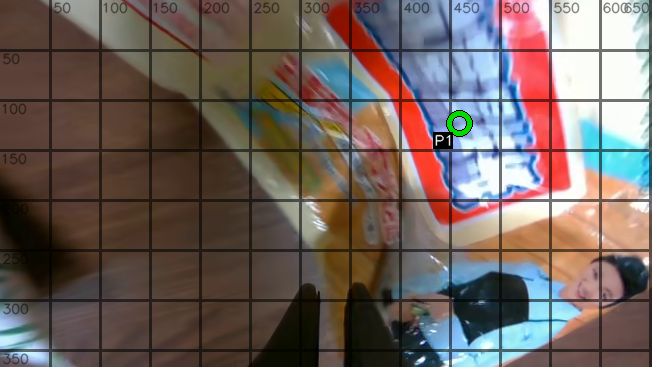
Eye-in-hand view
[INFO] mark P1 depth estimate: 114 mm
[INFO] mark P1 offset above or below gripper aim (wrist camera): Up: 41 mm
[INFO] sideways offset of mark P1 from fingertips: Right: 46 mm
